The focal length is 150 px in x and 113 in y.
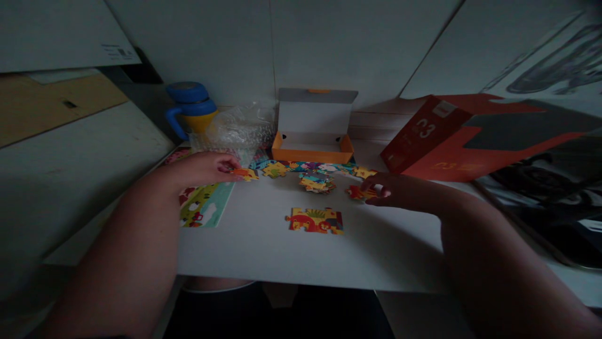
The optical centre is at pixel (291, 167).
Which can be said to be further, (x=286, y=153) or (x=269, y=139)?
(x=269, y=139)

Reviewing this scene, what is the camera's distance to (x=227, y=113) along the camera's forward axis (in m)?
0.347

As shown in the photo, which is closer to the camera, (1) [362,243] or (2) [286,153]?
(1) [362,243]

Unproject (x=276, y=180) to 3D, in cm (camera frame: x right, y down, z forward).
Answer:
(-3.9, 4.6, 37.8)

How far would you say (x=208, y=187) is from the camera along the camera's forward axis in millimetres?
361

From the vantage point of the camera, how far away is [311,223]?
0.959 feet

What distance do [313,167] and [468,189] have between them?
405 mm

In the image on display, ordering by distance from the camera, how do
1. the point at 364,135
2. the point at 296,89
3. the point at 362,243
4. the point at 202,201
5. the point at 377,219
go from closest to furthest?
1. the point at 362,243
2. the point at 377,219
3. the point at 202,201
4. the point at 296,89
5. the point at 364,135

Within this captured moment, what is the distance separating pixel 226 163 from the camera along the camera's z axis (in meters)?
0.346

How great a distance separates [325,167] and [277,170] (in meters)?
0.140

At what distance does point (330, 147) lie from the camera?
494 mm

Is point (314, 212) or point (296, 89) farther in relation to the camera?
point (296, 89)

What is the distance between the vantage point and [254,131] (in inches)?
15.58

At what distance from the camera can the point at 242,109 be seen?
37.5 centimetres

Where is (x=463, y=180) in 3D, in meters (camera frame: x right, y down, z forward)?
(0.452, 0.044, 0.382)

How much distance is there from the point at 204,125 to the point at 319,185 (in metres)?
0.404

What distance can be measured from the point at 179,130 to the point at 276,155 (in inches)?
11.12

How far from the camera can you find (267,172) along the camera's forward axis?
0.397m

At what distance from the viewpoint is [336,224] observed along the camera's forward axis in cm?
29.4

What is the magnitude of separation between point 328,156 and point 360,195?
15.3 cm

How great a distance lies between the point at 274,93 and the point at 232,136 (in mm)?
212

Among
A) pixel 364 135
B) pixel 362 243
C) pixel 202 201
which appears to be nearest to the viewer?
pixel 362 243

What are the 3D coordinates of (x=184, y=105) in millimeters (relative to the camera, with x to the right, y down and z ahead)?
(-290, -222, 392)
